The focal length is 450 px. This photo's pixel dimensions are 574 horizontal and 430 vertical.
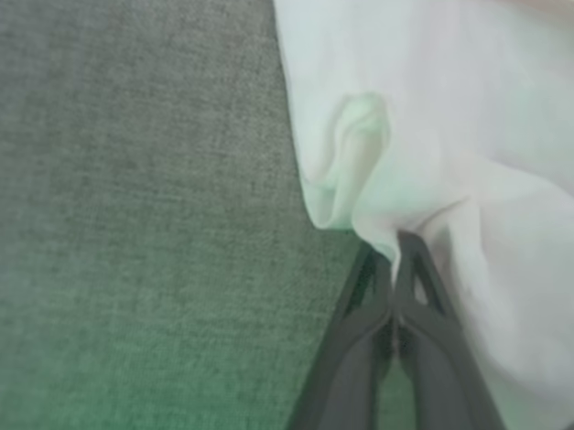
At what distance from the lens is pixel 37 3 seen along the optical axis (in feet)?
0.325

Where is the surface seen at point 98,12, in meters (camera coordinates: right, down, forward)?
(-0.038, -0.042, 0.100)

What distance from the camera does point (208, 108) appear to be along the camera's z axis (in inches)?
3.95

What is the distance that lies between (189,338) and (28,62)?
63 mm

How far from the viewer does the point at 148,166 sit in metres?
0.099

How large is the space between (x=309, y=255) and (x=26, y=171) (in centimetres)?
5.6

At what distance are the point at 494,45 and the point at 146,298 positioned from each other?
9.8 centimetres

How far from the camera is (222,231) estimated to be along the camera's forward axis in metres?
0.099

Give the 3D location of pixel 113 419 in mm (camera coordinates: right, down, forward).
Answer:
(-31, 38, 96)

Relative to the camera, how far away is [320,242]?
0.331ft

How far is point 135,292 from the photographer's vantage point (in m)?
0.097

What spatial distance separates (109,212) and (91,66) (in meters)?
0.030

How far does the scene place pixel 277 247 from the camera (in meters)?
0.100

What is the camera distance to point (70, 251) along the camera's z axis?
3.80 inches

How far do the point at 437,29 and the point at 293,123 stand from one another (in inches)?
1.69

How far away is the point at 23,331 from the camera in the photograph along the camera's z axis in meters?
0.095

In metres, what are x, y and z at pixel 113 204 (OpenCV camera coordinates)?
(-0.033, -0.002, 0.098)
